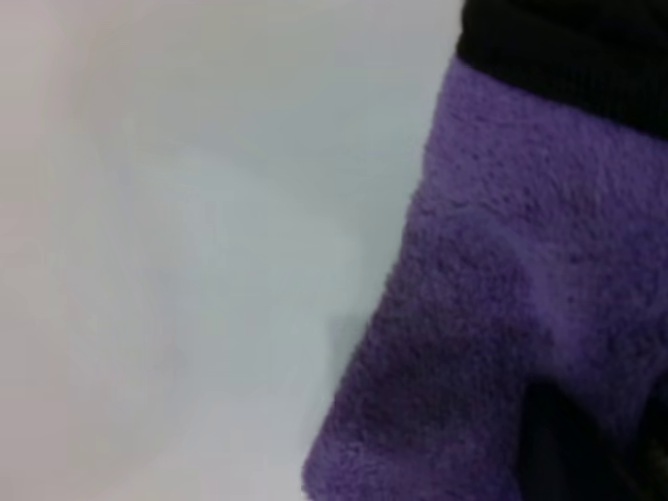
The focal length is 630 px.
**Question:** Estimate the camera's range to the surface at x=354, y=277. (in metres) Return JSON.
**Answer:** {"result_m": 0.142}

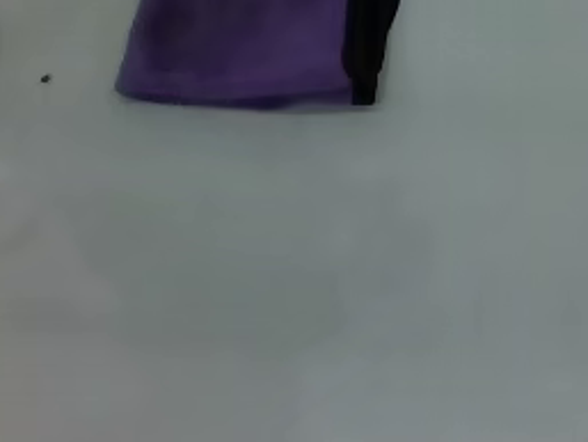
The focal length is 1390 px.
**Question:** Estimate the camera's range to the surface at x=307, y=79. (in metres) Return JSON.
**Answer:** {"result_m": 0.575}

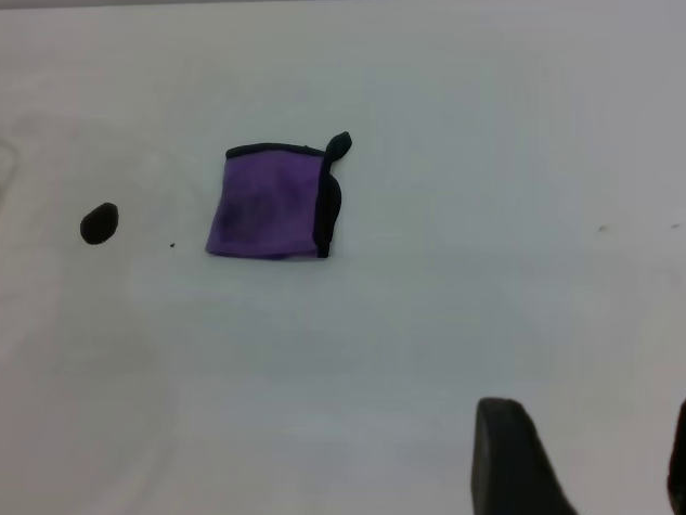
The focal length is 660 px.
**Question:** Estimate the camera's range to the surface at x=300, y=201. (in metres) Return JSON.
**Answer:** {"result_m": 0.601}

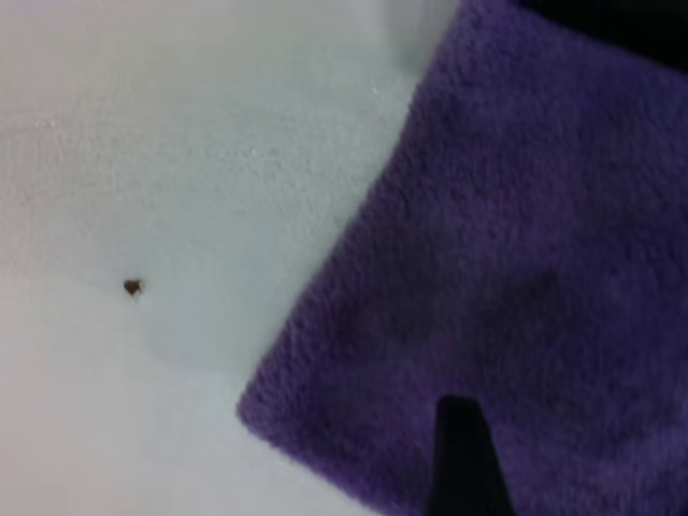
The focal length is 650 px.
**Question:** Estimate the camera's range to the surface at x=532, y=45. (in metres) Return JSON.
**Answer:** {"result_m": 0.131}

